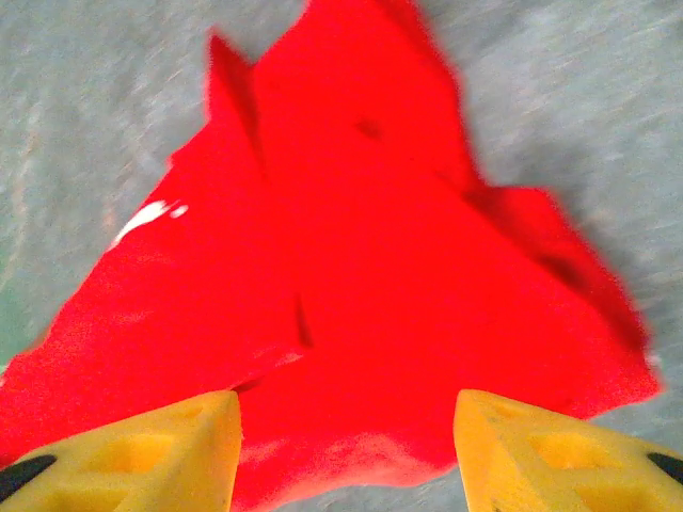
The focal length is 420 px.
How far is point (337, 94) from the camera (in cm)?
19.1
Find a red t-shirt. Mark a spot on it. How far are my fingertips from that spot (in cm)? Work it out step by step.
Where the fingertips would meet: at (347, 409), depth: about 9.3 cm
Red t-shirt: at (352, 289), depth: about 20.3 cm
Forward = object depth - fingertip depth = 20.3 - 9.3 = 11.0 cm
Right of the fingertips: about 0.3 cm
Down from the fingertips: about -1.7 cm
Total distance = sqrt(forward^2 + right^2 + down^2) = sqrt(11.0^2 + 0.3^2 + (-1.7)^2) = 11.1 cm
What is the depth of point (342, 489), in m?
0.25
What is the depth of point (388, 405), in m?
0.20
